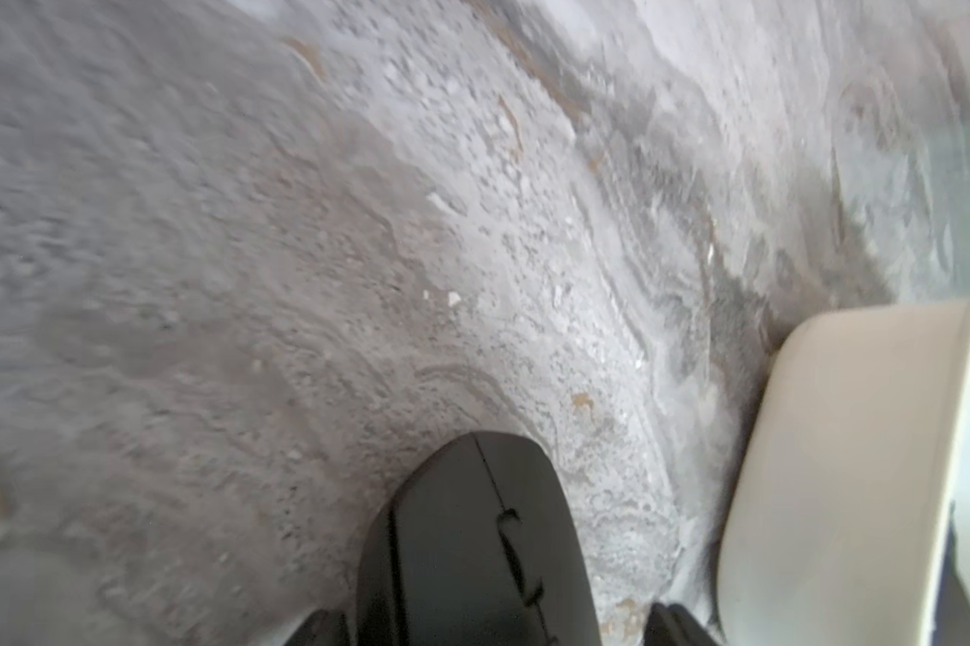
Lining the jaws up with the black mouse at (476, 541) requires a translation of 0 centimetres left and 1 centimetre up.
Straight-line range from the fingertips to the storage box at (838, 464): 12 centimetres.
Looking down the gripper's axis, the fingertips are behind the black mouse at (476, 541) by 1 centimetre.
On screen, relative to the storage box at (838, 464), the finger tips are lower.
